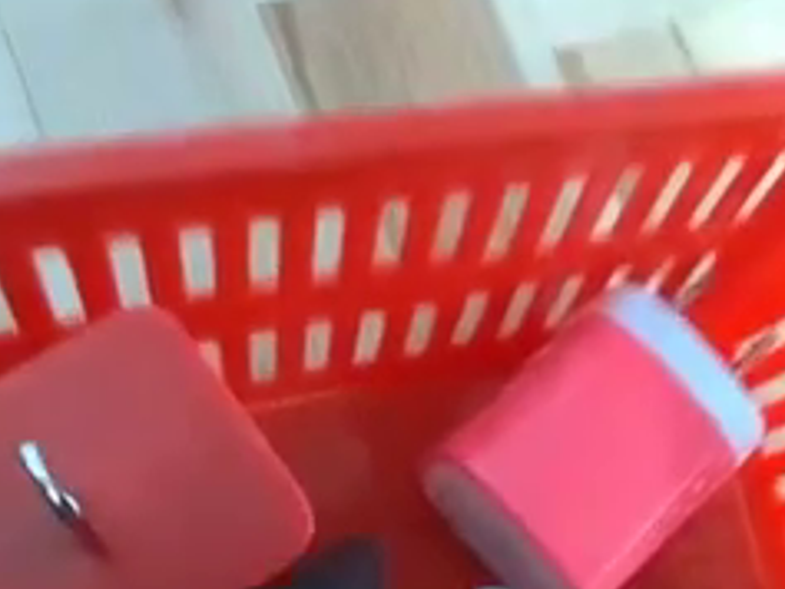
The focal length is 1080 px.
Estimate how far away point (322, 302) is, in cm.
13.1
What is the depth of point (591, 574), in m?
0.131
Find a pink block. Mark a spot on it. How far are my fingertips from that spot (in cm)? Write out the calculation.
Where the fingertips would meet: at (633, 571), depth ≈ 10.9 cm
Pink block: at (611, 438), depth ≈ 13.2 cm
Ahead = object depth − fingertip depth = 13.2 − 10.9 = 2.3 cm
Right of the fingertips ≈ 0.0 cm
Down from the fingertips ≈ -1.2 cm
Distance = √(ahead² + right² + down²) = √(2.3² + 0.0² + (-1.2)²) = 2.6 cm
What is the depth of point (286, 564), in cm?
9.4
